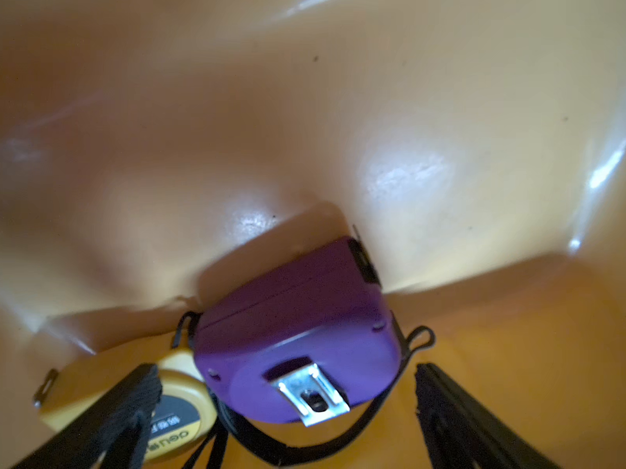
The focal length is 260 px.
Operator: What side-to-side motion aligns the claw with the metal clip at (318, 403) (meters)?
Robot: Right 0.014 m.
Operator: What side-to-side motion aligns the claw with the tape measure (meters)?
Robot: Left 0.079 m.
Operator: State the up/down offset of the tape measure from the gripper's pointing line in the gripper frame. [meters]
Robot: Down 0.008 m.
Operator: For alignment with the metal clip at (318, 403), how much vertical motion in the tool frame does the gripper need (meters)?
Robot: Down 0.009 m.
